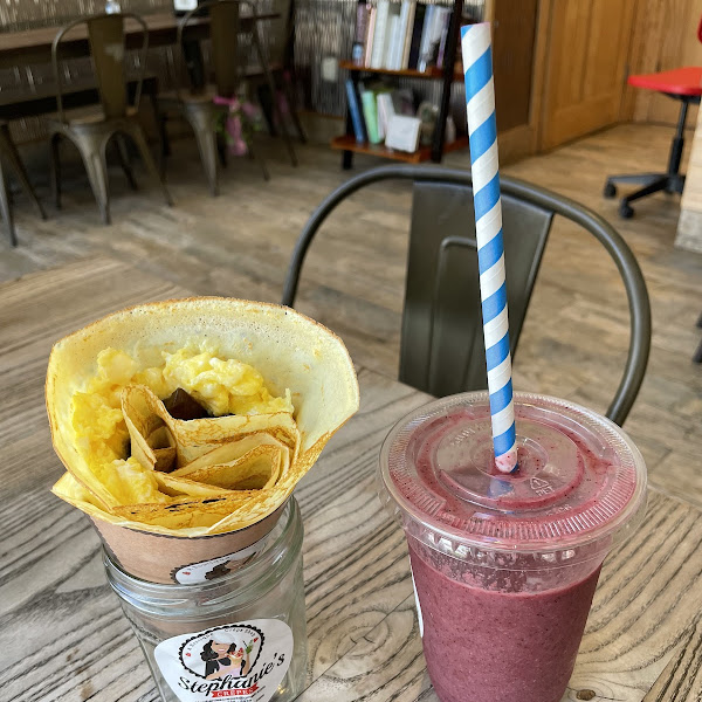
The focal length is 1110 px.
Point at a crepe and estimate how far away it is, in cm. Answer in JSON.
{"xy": [210, 445], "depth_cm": 40.5}
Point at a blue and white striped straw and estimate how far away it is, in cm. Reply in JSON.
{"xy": [489, 236], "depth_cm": 39.1}
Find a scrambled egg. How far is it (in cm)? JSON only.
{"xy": [163, 382], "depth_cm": 43.3}
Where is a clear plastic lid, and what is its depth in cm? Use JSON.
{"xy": [525, 500], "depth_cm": 41.1}
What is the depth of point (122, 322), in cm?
44.1
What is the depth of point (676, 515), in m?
0.57
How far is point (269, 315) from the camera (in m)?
0.44
